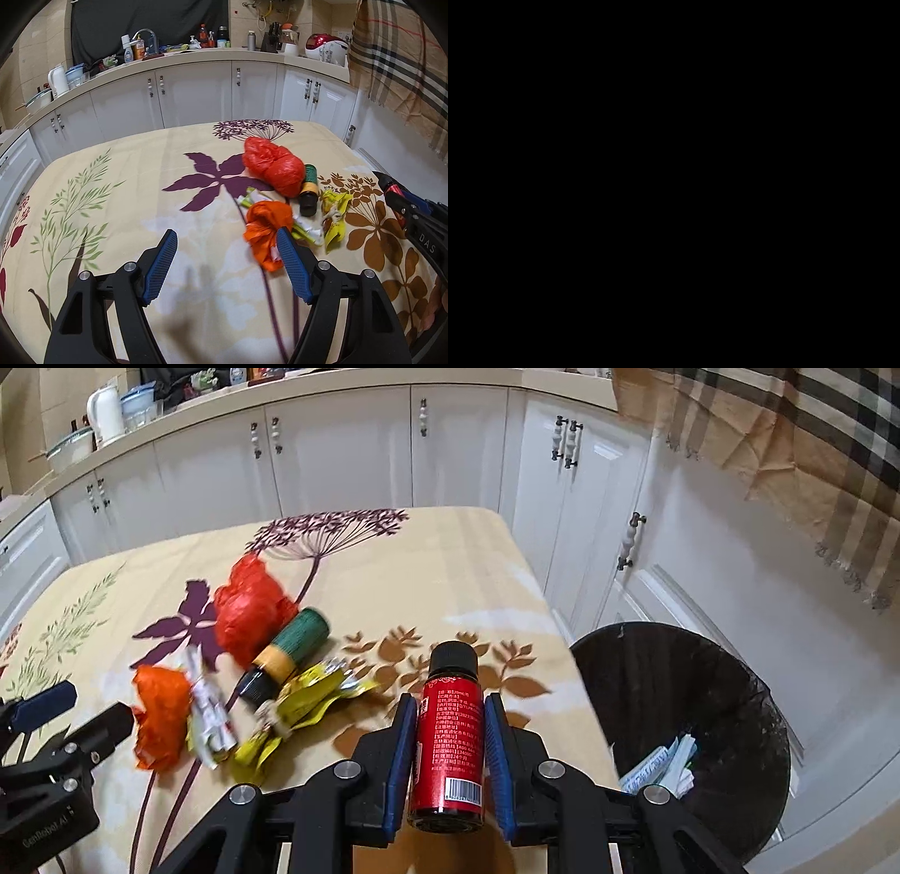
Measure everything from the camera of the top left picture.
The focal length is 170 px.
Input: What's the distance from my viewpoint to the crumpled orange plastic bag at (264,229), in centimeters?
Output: 13.6 cm.
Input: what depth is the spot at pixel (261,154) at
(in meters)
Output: 0.211 m.
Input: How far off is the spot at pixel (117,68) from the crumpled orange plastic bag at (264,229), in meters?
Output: 1.645 m.
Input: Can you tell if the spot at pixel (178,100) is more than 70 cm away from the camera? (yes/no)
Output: Yes.
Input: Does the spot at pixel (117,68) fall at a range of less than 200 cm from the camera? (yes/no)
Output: Yes.
